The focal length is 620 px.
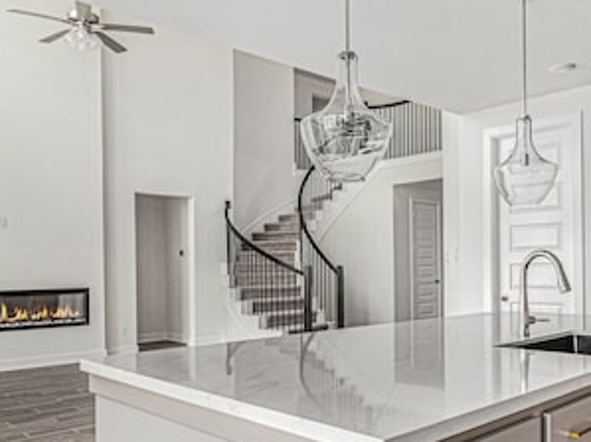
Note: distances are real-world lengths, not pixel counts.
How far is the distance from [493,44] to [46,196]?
18.1ft

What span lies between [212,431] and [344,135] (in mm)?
1459

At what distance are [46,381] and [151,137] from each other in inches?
140

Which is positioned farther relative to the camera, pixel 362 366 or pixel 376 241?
pixel 376 241

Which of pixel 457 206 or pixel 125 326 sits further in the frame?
pixel 125 326

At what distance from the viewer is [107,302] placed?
26.8 feet

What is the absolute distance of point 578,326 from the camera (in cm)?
295

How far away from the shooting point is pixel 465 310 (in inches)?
243

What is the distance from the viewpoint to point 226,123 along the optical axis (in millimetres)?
9298

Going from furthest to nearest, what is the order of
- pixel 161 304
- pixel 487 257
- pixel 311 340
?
pixel 161 304, pixel 487 257, pixel 311 340

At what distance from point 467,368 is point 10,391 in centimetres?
546

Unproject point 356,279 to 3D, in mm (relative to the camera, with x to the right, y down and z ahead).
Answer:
(965, 921, 9505)

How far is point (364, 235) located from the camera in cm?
947

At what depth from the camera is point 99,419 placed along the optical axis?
2172mm

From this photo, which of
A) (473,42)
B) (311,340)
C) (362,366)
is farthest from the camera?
(473,42)

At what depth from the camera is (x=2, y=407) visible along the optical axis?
212 inches

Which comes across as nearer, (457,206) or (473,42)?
(473,42)

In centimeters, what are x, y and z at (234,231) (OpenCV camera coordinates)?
(-84, 18, 883)

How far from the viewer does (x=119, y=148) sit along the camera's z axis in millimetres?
8371

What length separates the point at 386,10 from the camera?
12.6 ft

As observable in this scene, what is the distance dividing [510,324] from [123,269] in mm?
6214

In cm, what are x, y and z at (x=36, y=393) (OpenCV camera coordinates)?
(-243, 165, 592)

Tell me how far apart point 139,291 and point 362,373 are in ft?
26.9
